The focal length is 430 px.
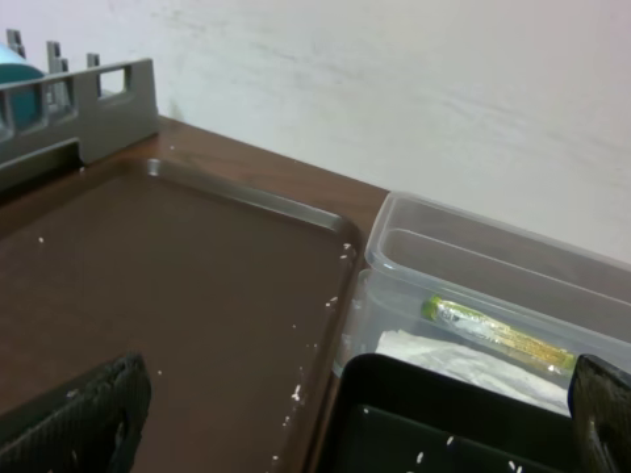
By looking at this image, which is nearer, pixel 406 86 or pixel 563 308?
pixel 563 308

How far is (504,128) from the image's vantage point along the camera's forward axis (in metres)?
0.531

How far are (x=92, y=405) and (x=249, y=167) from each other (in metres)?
0.521

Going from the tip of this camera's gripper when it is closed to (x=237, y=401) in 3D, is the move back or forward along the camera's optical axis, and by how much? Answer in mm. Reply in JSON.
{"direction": "forward", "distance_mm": 184}

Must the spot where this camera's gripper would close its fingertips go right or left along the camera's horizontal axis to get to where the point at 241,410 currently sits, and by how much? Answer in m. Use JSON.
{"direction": "left", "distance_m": 0.054}

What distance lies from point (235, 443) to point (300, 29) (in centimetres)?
50.0

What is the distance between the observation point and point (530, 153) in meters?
0.534

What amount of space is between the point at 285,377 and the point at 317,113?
408 millimetres

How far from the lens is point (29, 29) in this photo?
0.686 m

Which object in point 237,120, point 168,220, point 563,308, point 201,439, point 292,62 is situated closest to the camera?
point 201,439

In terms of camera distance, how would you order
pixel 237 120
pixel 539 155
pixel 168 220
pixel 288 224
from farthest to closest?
pixel 237 120 → pixel 539 155 → pixel 288 224 → pixel 168 220

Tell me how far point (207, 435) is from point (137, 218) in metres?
0.244

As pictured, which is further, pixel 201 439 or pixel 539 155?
pixel 539 155

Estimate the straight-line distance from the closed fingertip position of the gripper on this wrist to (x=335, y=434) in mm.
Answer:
194

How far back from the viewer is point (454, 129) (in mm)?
553

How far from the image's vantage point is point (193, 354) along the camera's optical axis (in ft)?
0.998

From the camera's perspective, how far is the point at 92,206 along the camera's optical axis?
0.429 meters

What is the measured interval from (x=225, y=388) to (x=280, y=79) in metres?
0.447

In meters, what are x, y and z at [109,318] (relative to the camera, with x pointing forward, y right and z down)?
(0.317, -0.146, 0.059)

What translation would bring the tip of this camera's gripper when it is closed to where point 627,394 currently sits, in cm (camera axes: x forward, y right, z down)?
(-2.7, 4.5, -0.7)

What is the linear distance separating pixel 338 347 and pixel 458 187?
0.351m

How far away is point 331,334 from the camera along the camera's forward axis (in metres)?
0.345

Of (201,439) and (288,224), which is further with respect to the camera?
(288,224)

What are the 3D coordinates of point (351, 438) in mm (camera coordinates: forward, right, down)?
(270, 23, 129)

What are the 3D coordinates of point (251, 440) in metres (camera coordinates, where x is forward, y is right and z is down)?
(0.257, -0.037, 0.121)

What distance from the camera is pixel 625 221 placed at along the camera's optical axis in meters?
0.531

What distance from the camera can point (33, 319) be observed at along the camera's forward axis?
0.304 meters
